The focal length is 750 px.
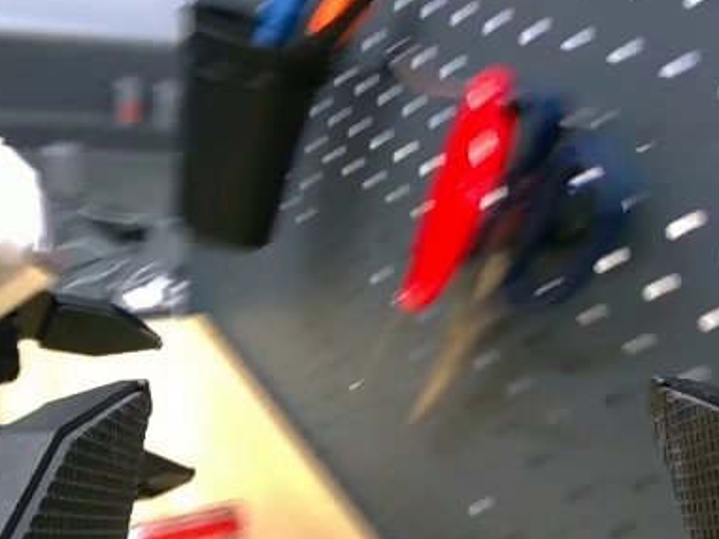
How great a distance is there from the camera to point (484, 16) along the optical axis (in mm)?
335

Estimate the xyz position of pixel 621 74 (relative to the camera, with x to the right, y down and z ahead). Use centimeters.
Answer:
(9.2, -6.9, 27.3)

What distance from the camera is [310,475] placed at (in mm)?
502

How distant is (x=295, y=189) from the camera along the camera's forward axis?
523mm

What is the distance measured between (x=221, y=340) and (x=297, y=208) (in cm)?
18.7

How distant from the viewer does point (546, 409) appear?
1.030 ft

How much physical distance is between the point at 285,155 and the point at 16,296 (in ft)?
0.639

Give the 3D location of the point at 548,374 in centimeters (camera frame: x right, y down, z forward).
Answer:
(7.8, 4.4, 31.0)

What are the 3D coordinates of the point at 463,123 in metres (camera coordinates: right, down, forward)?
(0.040, -0.056, 0.297)

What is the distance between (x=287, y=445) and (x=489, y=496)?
0.204 m

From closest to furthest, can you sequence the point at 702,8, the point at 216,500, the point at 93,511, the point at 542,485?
the point at 93,511 < the point at 702,8 < the point at 542,485 < the point at 216,500

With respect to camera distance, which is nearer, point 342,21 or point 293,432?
point 342,21

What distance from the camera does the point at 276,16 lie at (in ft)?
1.289

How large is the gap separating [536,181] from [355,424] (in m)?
0.251

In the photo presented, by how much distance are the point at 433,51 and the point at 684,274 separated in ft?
0.581

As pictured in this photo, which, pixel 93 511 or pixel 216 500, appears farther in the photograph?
pixel 216 500

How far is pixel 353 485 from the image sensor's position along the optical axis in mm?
499

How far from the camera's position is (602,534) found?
0.297m

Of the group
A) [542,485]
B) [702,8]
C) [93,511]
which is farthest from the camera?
[542,485]

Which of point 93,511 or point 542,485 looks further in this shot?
point 542,485

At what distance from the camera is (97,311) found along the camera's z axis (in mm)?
323

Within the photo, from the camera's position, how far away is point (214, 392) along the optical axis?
57.5cm

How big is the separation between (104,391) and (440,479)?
13.28 inches
